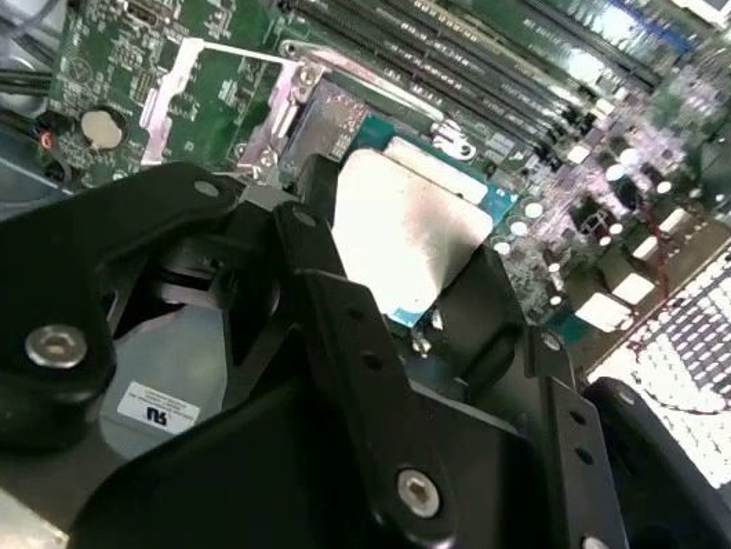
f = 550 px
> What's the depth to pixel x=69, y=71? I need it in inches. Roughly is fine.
10
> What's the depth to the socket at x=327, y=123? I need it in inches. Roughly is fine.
10
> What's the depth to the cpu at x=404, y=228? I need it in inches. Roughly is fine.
6
